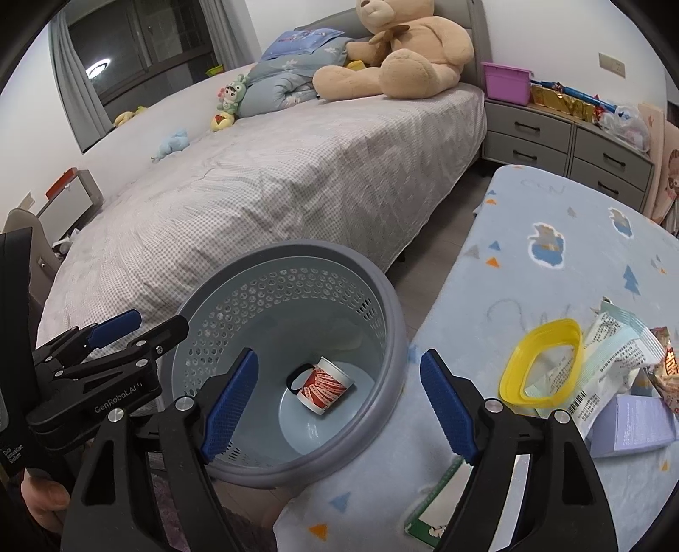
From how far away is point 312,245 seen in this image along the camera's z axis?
29.1cm

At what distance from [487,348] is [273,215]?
1.170 ft

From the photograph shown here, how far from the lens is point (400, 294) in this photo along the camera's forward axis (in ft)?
2.59

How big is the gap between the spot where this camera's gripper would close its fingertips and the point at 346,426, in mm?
64

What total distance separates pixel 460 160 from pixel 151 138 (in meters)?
1.74

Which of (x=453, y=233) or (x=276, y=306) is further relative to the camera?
(x=453, y=233)

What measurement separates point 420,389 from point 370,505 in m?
0.10

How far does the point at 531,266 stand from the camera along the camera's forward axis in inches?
9.21

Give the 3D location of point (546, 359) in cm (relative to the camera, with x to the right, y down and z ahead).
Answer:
(18.1, 6.6, 16.8)

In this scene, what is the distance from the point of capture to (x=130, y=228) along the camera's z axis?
1.397ft

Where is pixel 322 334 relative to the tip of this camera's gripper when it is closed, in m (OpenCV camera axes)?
(-0.029, 0.042, 0.280)

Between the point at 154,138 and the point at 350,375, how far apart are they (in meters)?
1.76

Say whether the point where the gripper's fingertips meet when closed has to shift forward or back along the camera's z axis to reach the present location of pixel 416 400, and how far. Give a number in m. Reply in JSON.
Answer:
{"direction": "forward", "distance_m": 0.053}

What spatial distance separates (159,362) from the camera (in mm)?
225

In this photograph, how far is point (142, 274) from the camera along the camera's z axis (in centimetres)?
30.0

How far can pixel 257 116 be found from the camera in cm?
116.8

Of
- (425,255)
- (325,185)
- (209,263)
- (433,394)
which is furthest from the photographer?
(425,255)

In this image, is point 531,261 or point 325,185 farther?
point 325,185

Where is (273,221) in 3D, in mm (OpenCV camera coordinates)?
(-108, -102, 406)

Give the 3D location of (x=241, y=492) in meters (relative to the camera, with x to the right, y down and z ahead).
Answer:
(-0.252, 0.532, 0.474)

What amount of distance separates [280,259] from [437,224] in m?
0.83

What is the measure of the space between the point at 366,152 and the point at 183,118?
1.52 meters

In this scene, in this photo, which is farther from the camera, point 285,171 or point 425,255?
point 425,255

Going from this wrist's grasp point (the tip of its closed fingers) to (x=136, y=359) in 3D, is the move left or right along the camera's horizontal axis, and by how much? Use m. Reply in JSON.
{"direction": "left", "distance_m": 0.113}

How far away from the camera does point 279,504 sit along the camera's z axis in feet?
1.46

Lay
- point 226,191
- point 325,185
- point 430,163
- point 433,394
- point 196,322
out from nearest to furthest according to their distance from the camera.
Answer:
point 433,394, point 196,322, point 226,191, point 325,185, point 430,163

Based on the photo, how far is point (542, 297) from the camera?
0.21 meters
